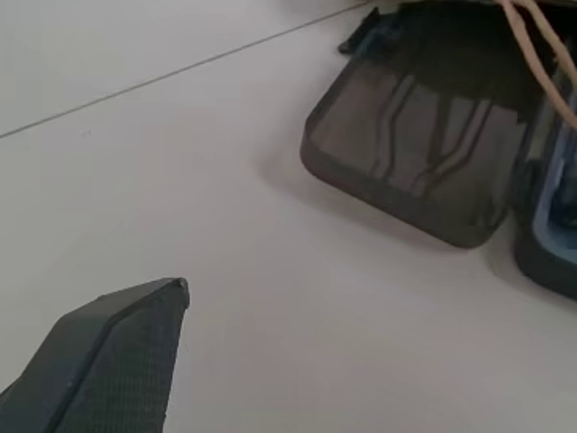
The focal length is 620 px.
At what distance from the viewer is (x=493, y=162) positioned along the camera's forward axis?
9.27 inches

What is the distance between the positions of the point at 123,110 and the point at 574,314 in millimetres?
187

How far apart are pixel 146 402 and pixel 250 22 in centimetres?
24.5

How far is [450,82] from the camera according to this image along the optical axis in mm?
266

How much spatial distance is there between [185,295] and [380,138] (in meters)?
0.15

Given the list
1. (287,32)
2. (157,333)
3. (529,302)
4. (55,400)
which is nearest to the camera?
(55,400)

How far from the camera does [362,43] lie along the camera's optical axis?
27.9cm

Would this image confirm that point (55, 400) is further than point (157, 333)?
No

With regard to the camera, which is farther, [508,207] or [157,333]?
[508,207]

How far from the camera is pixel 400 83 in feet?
0.86

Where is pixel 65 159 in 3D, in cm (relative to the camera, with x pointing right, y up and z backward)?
(-8.1, 2.1, -23.4)

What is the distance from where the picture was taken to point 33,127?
244 mm

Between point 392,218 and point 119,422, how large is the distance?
0.17 meters

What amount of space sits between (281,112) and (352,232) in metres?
0.07

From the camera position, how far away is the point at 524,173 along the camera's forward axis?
23.1 centimetres

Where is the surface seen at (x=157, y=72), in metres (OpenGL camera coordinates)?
(-0.055, 0.060, -0.270)

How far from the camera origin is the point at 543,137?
0.24 meters

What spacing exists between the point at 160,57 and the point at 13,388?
229 mm

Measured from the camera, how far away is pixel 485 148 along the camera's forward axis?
24.1 centimetres

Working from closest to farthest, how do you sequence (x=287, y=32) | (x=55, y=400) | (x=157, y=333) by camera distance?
(x=55, y=400), (x=157, y=333), (x=287, y=32)

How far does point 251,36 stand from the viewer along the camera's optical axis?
29.2cm

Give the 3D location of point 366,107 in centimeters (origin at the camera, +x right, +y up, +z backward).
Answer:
(3.1, 4.3, -24.9)
